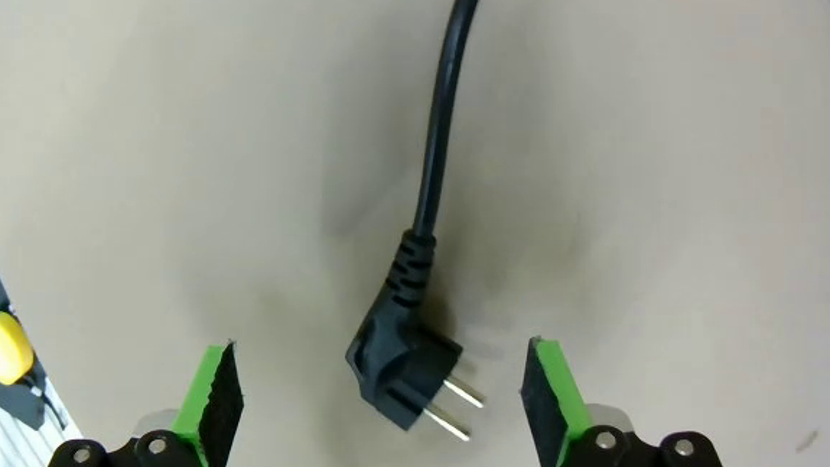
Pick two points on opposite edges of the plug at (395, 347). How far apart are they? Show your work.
Physical size ~ 3.2 cm
Edge pixels: (348, 361), (438, 335)
Apparent size = sqrt((438 - 348)**2 + (361 - 335)**2) = 94 px
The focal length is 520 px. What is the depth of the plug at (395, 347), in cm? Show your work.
Depth = focal length * physical size / apparent size = 520 * 3.2 / 94 = 17.7 cm
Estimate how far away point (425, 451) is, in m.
0.204
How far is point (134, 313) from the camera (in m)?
0.203
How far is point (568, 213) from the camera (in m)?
0.178
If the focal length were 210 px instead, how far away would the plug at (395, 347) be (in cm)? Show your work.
Depth = focal length * physical size / apparent size = 210 * 3.2 / 94 = 7.1 cm
